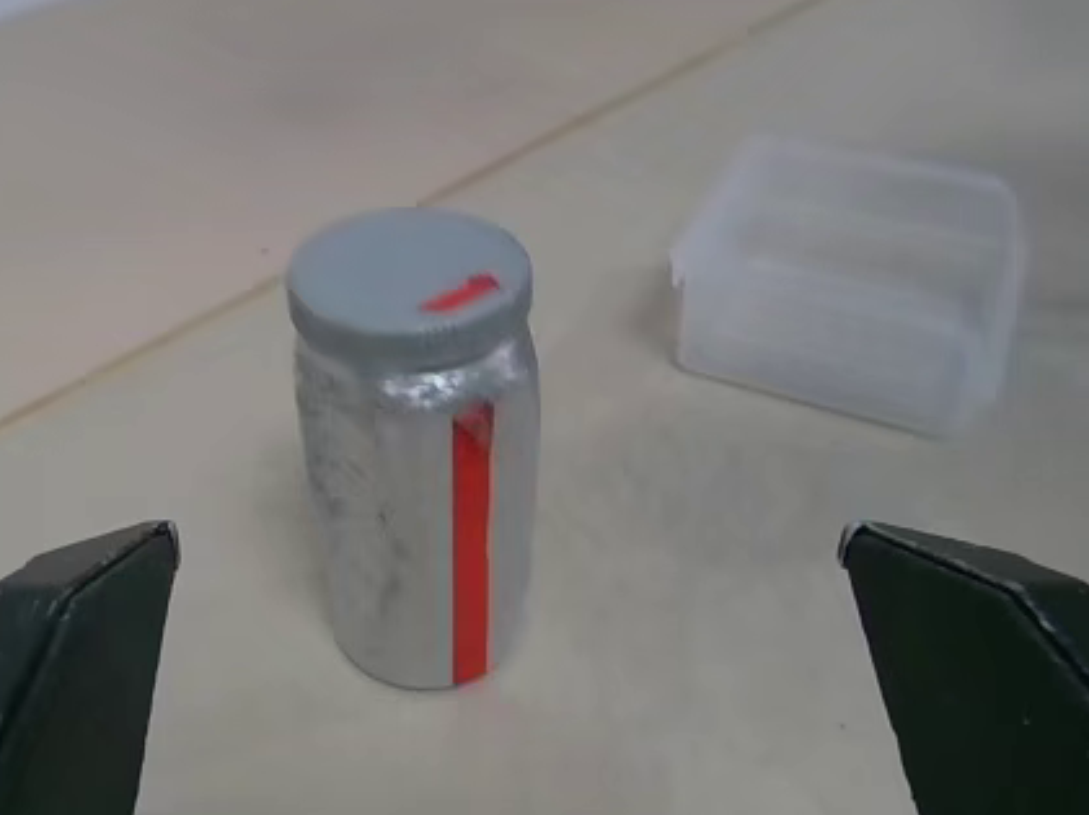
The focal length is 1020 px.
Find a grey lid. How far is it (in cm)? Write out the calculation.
Position in the image: (420, 288)
Edge pixels: (288, 287), (531, 287)
Size in pixels = 531 − 288 = 243 px
Actual size ≈ 4.9 cm
Distance from the camera = focal length × actual size ÷ size in pixels = 1020 × 4.9 ÷ 243 = 20.6 cm
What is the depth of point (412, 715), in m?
0.256
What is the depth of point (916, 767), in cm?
8.9
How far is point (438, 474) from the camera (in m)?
0.217
